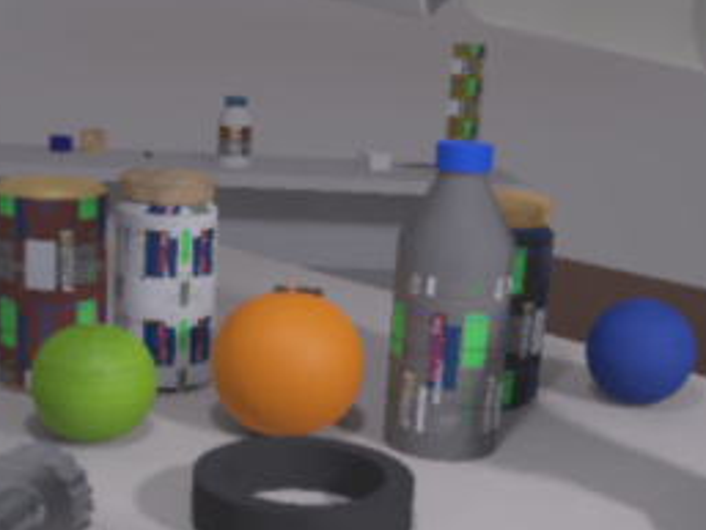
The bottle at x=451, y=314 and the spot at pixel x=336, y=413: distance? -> Roughly 3.3 inches.
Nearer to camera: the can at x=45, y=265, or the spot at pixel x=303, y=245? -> The can at x=45, y=265 is closer.
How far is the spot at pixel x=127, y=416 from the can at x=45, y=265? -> I'd say 4.8 inches.
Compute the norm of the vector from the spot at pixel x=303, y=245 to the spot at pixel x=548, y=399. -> roughly 46.0 inches
